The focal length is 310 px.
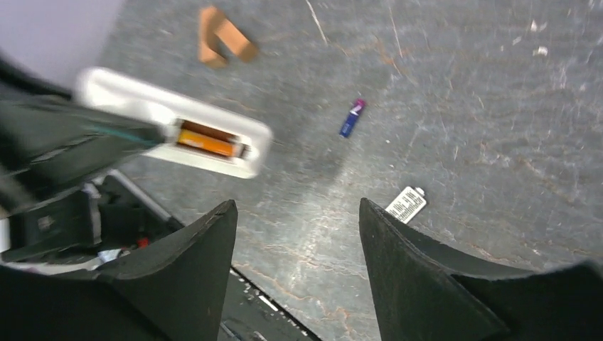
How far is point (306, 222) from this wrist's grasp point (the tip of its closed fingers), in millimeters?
203

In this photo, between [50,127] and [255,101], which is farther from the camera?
[255,101]

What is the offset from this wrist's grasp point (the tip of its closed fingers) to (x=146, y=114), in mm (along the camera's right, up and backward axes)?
(-100, 55, -52)

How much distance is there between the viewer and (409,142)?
0.313 metres

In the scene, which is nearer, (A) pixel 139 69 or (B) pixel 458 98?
(B) pixel 458 98

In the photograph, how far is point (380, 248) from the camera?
0.365 ft

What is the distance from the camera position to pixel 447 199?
0.294 metres

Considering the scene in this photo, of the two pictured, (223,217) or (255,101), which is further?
(255,101)

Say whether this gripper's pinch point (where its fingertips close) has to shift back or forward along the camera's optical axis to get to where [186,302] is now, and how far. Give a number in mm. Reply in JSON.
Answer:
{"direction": "back", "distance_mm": 65}

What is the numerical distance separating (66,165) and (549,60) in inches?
15.31

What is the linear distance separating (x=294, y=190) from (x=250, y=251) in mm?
94

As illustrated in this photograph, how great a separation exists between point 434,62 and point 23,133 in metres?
0.338

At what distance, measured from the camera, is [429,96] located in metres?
0.311

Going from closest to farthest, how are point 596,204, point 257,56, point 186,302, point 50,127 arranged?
point 186,302
point 50,127
point 596,204
point 257,56

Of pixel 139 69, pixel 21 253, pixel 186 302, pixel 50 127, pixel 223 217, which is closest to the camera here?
pixel 186 302

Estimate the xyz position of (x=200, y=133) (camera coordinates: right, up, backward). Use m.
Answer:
(-0.073, 0.028, -0.226)

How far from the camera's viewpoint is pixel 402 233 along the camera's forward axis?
99mm

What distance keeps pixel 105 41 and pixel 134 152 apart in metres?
0.467

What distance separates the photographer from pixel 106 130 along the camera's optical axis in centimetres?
18.7

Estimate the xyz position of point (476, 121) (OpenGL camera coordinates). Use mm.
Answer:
(169, 47, -291)

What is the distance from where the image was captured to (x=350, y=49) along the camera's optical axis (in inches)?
13.79

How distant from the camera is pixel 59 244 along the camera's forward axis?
314mm

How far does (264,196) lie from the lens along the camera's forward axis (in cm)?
37.4

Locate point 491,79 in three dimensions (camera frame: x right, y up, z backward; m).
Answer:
(0.182, 0.087, -0.290)

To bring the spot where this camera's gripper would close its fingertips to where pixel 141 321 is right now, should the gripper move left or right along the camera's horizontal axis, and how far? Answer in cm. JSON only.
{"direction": "left", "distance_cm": 3.1}

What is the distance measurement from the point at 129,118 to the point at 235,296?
0.259 meters

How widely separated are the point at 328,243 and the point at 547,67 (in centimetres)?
26.5
